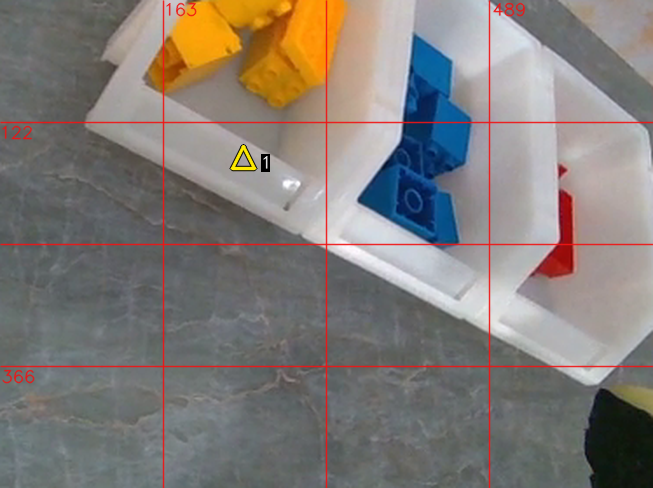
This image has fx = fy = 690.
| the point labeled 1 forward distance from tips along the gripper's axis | 221 millimeters |
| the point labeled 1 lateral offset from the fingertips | 2 millimeters to the left |
